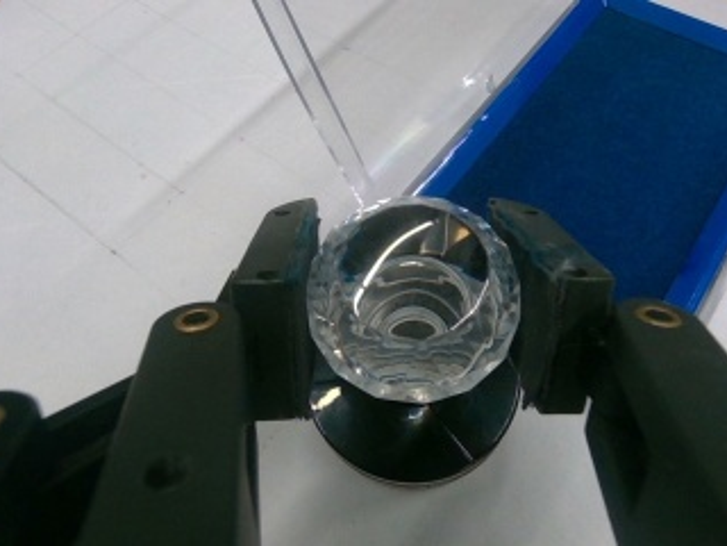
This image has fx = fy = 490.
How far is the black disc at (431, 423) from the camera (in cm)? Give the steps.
Physical size ≈ 4.0 cm
Opposite edges: (316, 422), (509, 424)
Size in pixels = sqrt((509 - 316)^2 + (424 - 422)^2) = 193 px
Depth = focal length * physical size / size in pixels = 490 * 4.0 / 193 = 10.2 cm
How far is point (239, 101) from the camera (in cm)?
19.2
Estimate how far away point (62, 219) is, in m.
0.170
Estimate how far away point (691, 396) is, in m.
0.060
